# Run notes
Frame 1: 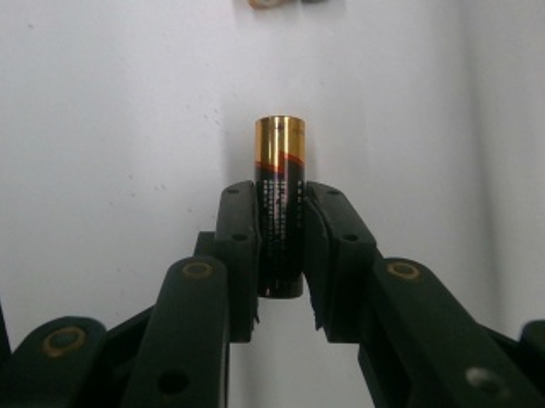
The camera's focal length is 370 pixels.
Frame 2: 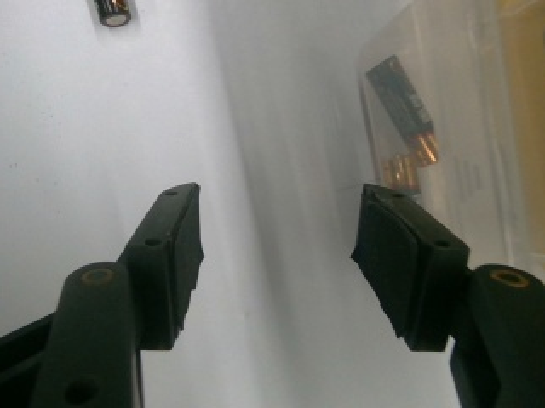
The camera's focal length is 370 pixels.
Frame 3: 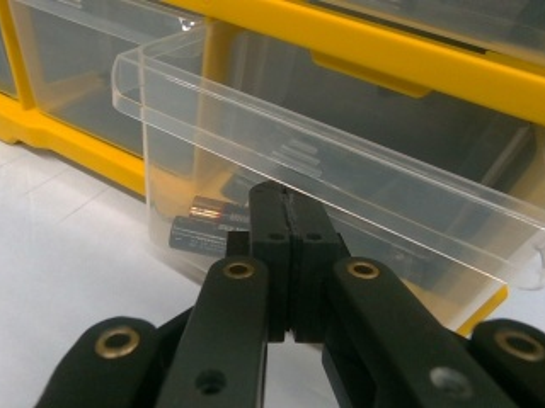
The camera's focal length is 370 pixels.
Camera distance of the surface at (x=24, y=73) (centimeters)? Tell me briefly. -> 19.6cm from the camera.
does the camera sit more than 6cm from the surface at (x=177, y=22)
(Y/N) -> Y
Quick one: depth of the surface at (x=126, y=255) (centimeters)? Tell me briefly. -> Maybe 17.9cm.
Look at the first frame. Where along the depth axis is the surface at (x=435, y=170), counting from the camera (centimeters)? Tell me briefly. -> It's roughly 13.0cm from the lens.
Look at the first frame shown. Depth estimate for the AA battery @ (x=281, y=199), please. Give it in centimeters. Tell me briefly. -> Looks like 9.9cm.
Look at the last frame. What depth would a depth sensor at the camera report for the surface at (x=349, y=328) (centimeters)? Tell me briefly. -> Roughly 6.6cm.
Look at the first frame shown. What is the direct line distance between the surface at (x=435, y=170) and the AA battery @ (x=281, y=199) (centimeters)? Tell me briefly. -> The distance is about 6.3cm.
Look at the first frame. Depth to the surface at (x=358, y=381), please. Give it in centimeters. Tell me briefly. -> Estimated at 13.3cm.
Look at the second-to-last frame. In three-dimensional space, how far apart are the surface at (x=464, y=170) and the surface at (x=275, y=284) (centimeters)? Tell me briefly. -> Approximately 12.1cm.
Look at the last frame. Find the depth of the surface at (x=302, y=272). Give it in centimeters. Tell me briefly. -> About 8.0cm from the camera.
